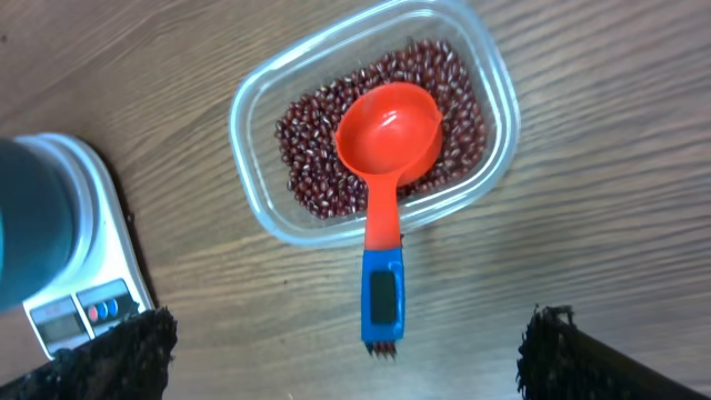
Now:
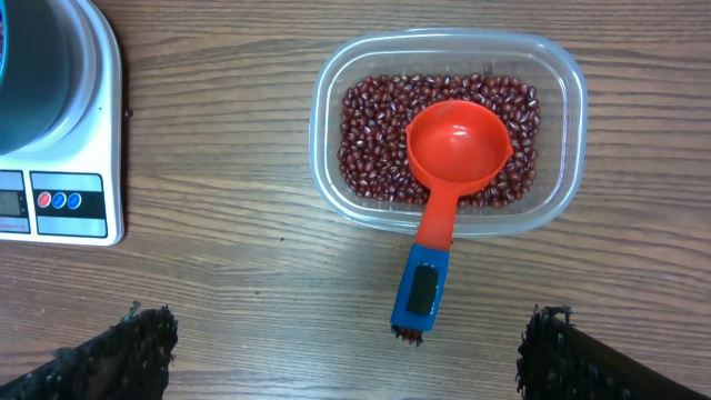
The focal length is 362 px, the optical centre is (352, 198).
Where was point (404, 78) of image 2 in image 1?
[323, 89]
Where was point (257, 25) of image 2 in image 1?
[198, 98]
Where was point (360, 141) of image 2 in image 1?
[307, 165]
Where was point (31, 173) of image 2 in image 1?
[77, 295]
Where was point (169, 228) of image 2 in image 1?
[192, 304]
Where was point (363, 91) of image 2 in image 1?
[292, 118]
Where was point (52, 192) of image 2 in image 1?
[96, 305]
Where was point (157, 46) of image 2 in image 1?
[133, 151]
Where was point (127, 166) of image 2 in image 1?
[144, 261]
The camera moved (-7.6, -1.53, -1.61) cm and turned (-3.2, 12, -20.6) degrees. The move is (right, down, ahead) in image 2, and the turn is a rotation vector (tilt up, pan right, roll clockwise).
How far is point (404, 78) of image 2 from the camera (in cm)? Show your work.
Match in image 1: (323, 89)
Lens distortion: small
With the camera's turn undone = (323, 89) rotated by (3.2, -12, 20.6) degrees = (291, 46)
Shift in x = 291 − 404 = -113 px
Pixels from centre = 291 − 352 = -61 px
Depth = (focal length × move right − pixels from centre × move ahead) ÷ shift = (362 × (-7.6) − (-61) × (-1.61)) ÷ (-113) = (-2751.2 − 98.21) ÷ (-113) = -2849.41 ÷ (-113) = 25.2 cm
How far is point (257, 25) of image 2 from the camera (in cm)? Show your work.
Match in image 1: (198, 98)
Lens distortion: small
With the camera's turn undone = (198, 98) rotated by (3.2, -12, 20.6) degrees = (153, -6)
Shift in x = 153 − 257 = -104 px
Pixels from centre = 153 − 352 = -199 px
Depth = (focal length × move right − pixels from centre × move ahead) ÷ shift = (362 × (-7.6) − (-199) × (-1.61)) ÷ (-104) = (-2751.2 − 320.39) ÷ (-104) = -3071.59 ÷ (-104) = 29.5 cm
